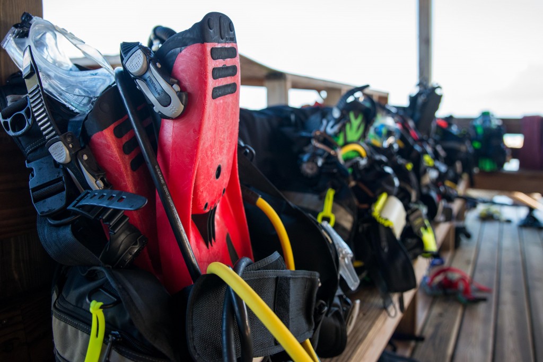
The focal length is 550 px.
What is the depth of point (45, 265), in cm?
99.1
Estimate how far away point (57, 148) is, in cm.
76.1
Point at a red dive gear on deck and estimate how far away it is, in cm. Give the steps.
Location: (203, 150)
Endpoints: (188, 284), (206, 15)
Span in the image = √((206 − 188)² + (284 − 15)²) = 270 px
True span ≈ 39.6 cm
Distance from the camera = focal length × true span / span in the image = 550 × 39.6 / 270 = 80.7 cm
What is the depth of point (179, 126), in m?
0.784
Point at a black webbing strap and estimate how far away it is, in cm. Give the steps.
Location: (64, 245)
Endpoints: (36, 224), (101, 265)
Span in the image = √((101 − 36)² + (265 − 224)²) = 77 px
True span ≈ 10.6 cm
Distance from the camera = focal length × true span / span in the image = 550 × 10.6 / 77 = 75.7 cm
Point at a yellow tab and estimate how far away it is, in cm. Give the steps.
Location: (328, 208)
Endpoints: (328, 222), (331, 188)
Span in the image = √((331 − 328)² + (222 − 188)²) = 34 px
True span ≈ 7.5 cm
Distance from the camera = focal length × true span / span in the image = 550 × 7.5 / 34 = 121.3 cm
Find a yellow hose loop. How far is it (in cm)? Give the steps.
Location: (279, 231)
Endpoints: (261, 197), (295, 269)
Span in the image = √((295 − 261)² + (269 − 197)²) = 80 px
True span ≈ 13.7 cm
Distance from the camera = focal length × true span / span in the image = 550 × 13.7 / 80 = 94.2 cm
